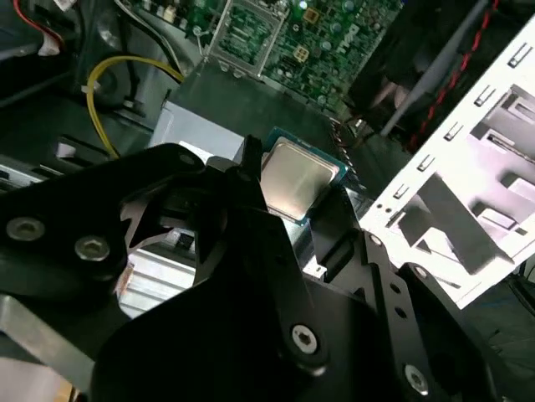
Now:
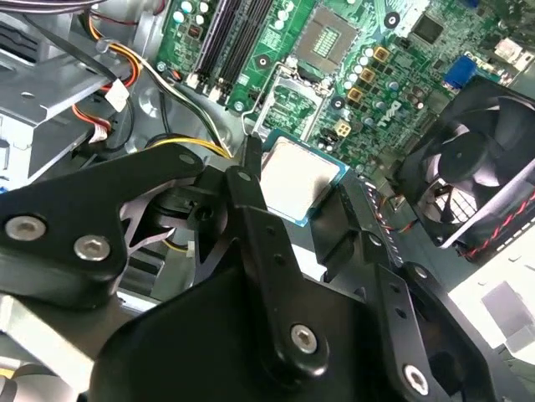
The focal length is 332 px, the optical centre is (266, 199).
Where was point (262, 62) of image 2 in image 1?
out of view
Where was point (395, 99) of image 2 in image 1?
[353, 22]
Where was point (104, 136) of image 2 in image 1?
[56, 51]
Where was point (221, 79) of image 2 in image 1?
[177, 1]
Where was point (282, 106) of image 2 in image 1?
[241, 31]
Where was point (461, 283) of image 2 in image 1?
[402, 170]
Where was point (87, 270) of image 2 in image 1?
on the gripper
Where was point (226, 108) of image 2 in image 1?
[185, 35]
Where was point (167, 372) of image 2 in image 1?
on the gripper
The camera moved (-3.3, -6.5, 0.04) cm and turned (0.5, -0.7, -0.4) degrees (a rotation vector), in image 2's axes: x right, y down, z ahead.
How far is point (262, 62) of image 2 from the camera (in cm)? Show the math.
Same point in image 1: out of view, so can't triangulate
Depth by eye ≈ 27.6 cm
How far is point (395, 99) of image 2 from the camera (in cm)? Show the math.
Same point in image 1: (353, 22)
Lens distortion: small
With the camera's turn undone = (353, 22) rotated by (-0.5, 0.7, 0.4) degrees = (358, 26)
Disparity in y = 26 − 99 = -73 px
Pixels from centre = 26 − 199 = -173 px
Depth = (focal length × move down − pixels from centre × move ahead) / disparity = (332 × (-6.5) − (-173) × 0.04) / (-73) = (-2158 − (-6.92)) / (-73) = -2151.08 / (-73) = 29.5 cm
